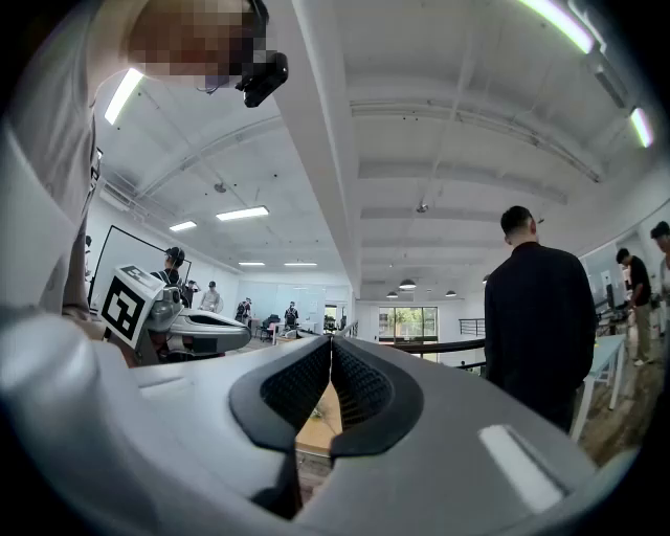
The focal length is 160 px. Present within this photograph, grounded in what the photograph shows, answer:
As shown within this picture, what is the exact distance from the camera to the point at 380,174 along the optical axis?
2.476 metres

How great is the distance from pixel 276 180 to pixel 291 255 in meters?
3.666

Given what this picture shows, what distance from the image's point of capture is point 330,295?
6.299 metres

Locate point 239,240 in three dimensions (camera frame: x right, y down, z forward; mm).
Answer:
(-3645, -858, 5560)

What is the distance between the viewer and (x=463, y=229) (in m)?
3.951

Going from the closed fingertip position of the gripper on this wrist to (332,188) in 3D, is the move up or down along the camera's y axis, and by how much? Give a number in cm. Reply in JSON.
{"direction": "up", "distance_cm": 63.2}

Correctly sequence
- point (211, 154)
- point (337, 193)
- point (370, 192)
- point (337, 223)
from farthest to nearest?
point (370, 192) > point (211, 154) > point (337, 223) > point (337, 193)

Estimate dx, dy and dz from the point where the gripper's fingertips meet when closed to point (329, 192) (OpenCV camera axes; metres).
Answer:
(-0.029, -0.623, 1.113)

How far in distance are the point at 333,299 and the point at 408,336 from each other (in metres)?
3.731

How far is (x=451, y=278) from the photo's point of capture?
642.5 centimetres

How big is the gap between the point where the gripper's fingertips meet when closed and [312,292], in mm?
6256

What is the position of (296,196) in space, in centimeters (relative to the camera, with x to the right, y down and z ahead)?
(-82.7, -148.6, 335.3)

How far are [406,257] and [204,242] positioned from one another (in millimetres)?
7877

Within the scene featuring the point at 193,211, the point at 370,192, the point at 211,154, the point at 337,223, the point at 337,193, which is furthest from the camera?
the point at 193,211

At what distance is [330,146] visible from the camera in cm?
83.3

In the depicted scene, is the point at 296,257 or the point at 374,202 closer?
the point at 374,202

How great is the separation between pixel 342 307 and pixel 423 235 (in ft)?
12.911

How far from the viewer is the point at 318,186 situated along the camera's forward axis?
1161 mm

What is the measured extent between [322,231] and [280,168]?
2.459m

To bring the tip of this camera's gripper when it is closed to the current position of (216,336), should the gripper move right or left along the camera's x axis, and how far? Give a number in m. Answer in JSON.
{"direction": "left", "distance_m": 0.130}

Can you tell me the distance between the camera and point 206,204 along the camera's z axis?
11.551 ft

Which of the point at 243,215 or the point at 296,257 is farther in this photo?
the point at 296,257

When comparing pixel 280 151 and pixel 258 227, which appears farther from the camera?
pixel 258 227

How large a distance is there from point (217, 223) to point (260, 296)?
10.656 ft

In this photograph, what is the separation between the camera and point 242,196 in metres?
3.330

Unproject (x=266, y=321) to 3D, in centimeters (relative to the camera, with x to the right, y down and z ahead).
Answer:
(-265.0, 234.5, 575.4)

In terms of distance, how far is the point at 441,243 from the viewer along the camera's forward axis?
15.418 ft
